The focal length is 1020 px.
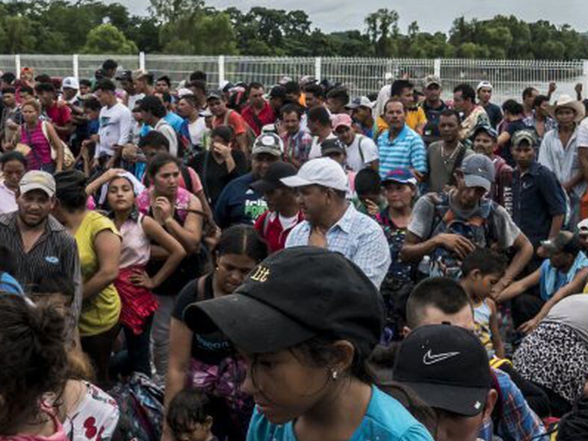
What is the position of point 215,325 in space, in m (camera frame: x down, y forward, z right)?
(0.22, 2.14, -0.16)

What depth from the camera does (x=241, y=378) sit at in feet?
15.9

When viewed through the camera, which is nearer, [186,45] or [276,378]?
[276,378]

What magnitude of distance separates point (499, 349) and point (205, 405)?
1784 mm

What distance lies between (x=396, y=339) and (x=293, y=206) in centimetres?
112

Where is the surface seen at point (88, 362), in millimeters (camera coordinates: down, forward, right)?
(559, 4165, -801)

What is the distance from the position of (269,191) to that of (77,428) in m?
3.12

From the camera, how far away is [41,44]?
4798 centimetres

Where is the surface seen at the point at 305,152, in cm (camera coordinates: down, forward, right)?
(-75, 1141, 14)

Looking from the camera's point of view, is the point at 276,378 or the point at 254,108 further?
the point at 254,108

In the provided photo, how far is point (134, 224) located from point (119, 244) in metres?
0.56

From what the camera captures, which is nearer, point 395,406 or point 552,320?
point 395,406

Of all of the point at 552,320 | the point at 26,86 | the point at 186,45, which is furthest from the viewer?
the point at 186,45

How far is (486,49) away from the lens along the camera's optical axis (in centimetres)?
2569

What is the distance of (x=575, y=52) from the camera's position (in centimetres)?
2717

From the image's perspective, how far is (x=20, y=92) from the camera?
601 inches

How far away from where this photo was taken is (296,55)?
2442 centimetres

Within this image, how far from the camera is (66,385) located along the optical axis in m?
3.65

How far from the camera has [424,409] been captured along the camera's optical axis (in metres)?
2.72

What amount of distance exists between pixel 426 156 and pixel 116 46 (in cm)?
2939

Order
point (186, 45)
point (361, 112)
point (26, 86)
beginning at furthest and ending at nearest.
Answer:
point (186, 45) > point (26, 86) > point (361, 112)

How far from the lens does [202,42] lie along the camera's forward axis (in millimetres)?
40034

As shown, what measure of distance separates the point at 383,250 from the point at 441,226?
1.39 m
